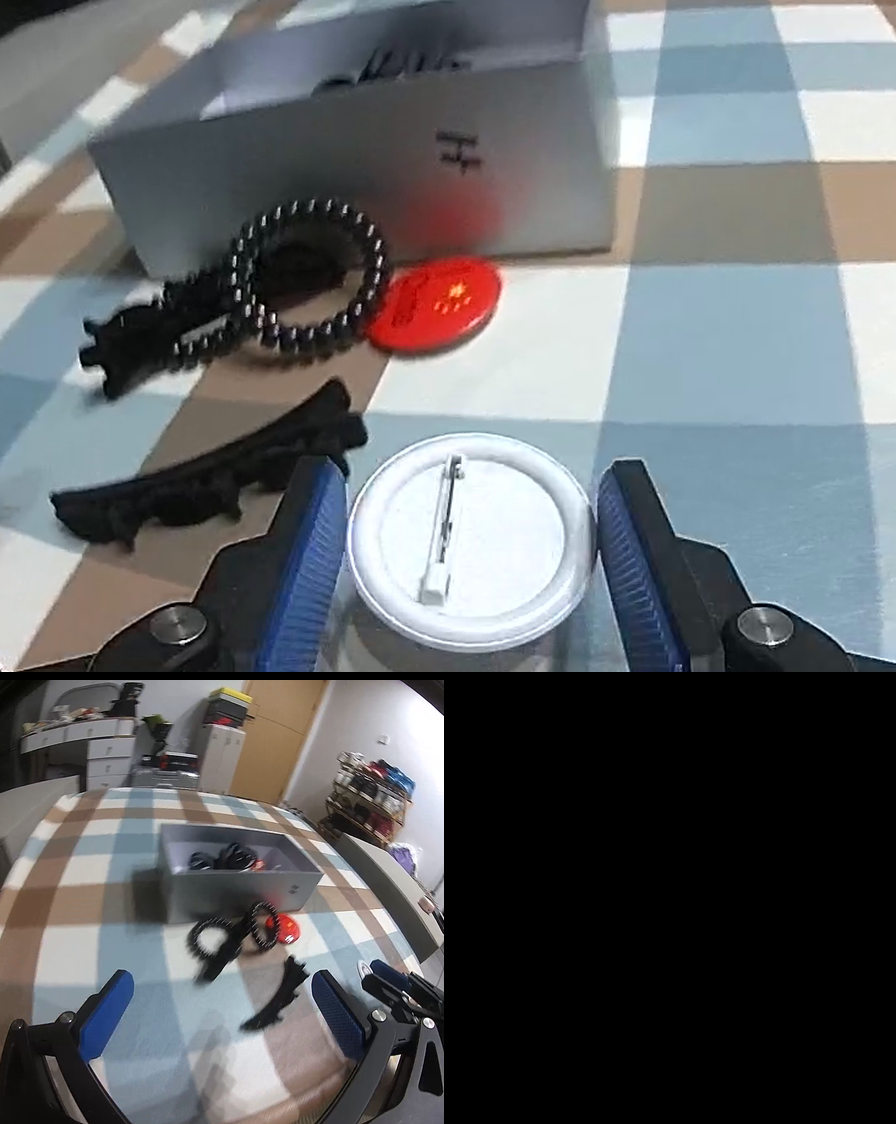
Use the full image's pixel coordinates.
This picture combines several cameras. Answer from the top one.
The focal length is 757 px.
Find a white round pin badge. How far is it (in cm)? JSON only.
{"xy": [466, 555], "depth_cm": 11.9}
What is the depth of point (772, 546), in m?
0.141
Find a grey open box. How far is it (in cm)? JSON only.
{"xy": [382, 159], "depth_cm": 23.0}
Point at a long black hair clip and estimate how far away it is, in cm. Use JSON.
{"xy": [209, 476], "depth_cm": 17.9}
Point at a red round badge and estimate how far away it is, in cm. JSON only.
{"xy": [435, 307], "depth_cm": 22.0}
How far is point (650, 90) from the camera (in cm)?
32.8
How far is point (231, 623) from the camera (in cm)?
7.9
